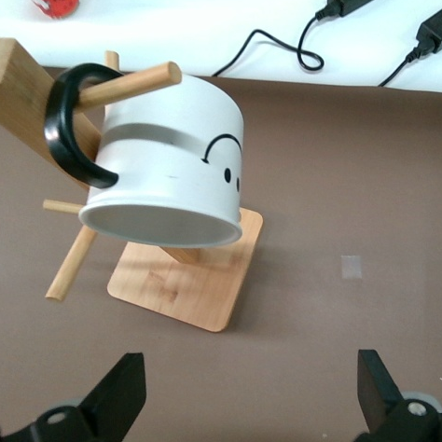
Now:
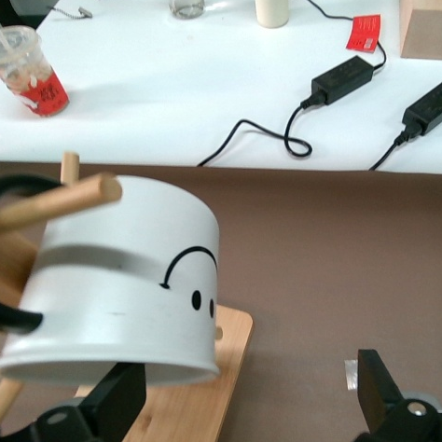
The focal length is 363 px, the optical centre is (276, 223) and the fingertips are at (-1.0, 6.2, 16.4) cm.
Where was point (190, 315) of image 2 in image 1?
[223, 185]
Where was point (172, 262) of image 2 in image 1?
[210, 143]
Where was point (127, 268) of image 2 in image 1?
[177, 144]
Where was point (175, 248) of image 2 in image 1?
[212, 133]
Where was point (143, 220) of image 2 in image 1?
[187, 108]
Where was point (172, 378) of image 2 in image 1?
[204, 239]
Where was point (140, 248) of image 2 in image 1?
[186, 129]
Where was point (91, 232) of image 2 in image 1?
[149, 114]
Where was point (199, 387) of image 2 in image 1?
[216, 271]
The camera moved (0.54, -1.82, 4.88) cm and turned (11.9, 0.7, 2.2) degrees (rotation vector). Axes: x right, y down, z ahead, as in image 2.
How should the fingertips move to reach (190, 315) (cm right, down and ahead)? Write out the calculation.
Match in image 1: (223, 185)
Lens distortion: small
Without the rotation = (223, 185) rotated by (-11.9, -0.7, -2.2) degrees = (218, 263)
Disparity in y = 263 - 315 = -52 px
Pixels from centre = 263 - 223 = 40 px
Depth = (focal length × move down - pixels from centre × move ahead) / disparity = (363 × (-1.82) - 40 × 4.88) / (-52) = (-660.66 - 195.2) / (-52) = -855.86 / (-52) = 16.5 cm
Right of the camera = (x - centre x) × depth / focal length = (190 - 276) × 16.5 / 363 = -3.9 cm
Down from the camera = (y - centre y) × depth / focal length = (315 - 223) × 16.5 / 363 = 4.2 cm
From the fingertips = (right, down, depth) - fingertips = (-3.9, 4.2, 16.5) - (-1.0, 6.2, 16.4) = (-2.9, -2.0, 0.1) cm
Is that point where the fingertips would close? no
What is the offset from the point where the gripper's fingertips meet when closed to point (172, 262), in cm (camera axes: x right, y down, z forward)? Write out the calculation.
Match in image 1: (210, 143)
Lens distortion: small
Without the rotation = (210, 143) rotated by (-11.9, -0.7, -2.2) degrees = (205, 222)
Disparity in y = 222 - 262 = -40 px
Pixels from centre = 222 - 223 = -1 px
Depth = (focal length × move down - pixels from centre × move ahead) / disparity = (363 × (-1.82) - (-1) × 4.88) / (-40) = (-660.66 - (-4.88)) / (-40) = -655.78 / (-40) = 16.4 cm
Right of the camera = (x - centre x) × depth / focal length = (172 - 276) × 16.4 / 363 = -4.7 cm
Down from the camera = (y - centre y) × depth / focal length = (262 - 223) × 16.4 / 363 = 1.8 cm
From the fingertips = (right, down, depth) - fingertips = (-4.7, 1.8, 16.4) - (-1.0, 6.2, 16.4) = (-3.7, -4.4, 0.0) cm
Is that point where the fingertips would close? no
